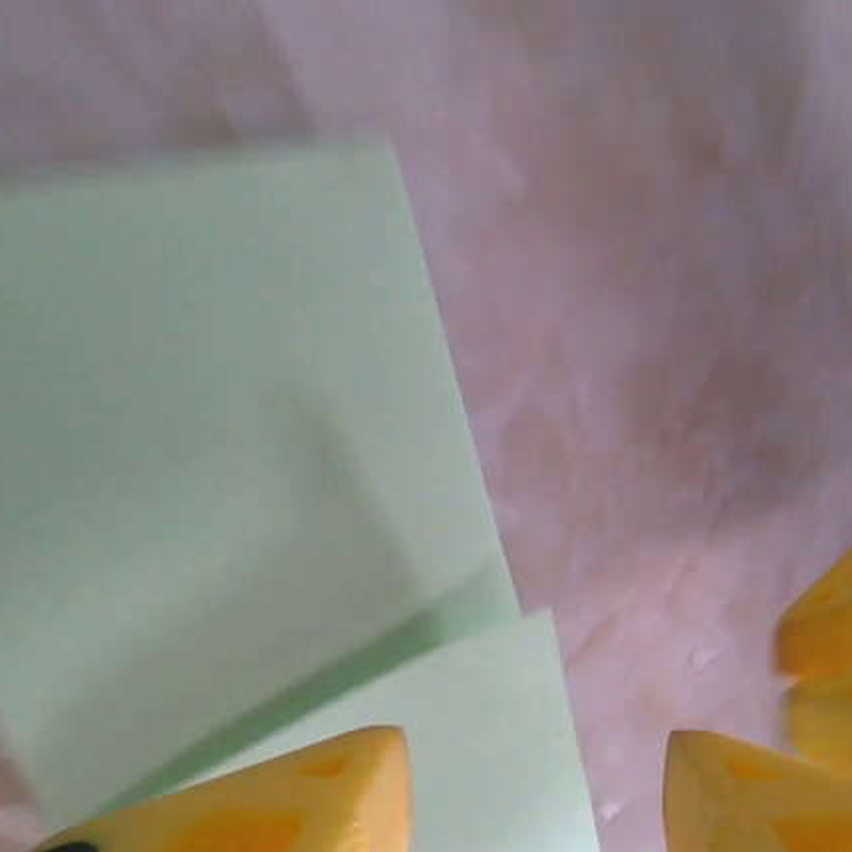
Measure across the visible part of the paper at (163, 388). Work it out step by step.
Real size ~ 9.8 cm
Edges: (106, 173), (251, 712)
Apparent size = sqrt((251 - 106)**2 + (712 - 173)**2) = 558 px
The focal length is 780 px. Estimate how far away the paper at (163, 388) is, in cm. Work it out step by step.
Distance from the camera = focal length * real size / apparent size = 780 * 9.8 / 558 = 13.7 cm
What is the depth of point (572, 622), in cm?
19.9
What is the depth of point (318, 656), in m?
0.155
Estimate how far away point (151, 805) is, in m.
0.071
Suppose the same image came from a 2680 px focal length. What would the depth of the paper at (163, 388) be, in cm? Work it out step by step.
Distance from the camera = focal length * real size / apparent size = 2680 * 9.8 / 558 = 47.1 cm
